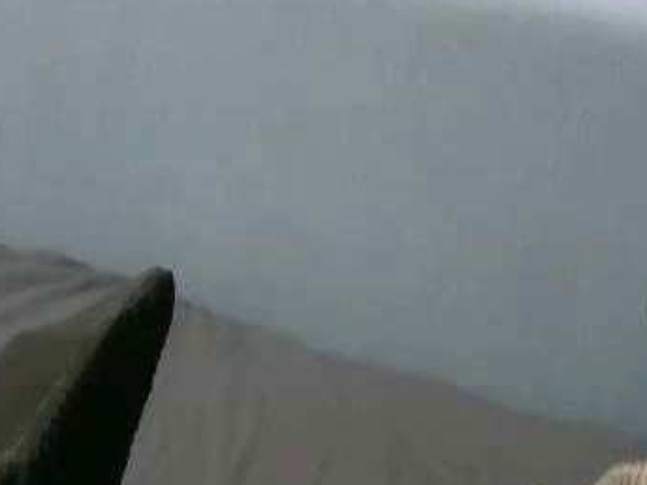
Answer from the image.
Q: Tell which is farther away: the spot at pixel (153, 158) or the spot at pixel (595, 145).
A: The spot at pixel (153, 158)
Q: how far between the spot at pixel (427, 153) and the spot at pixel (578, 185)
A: 170 millimeters
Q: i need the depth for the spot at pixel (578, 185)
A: 668 millimeters
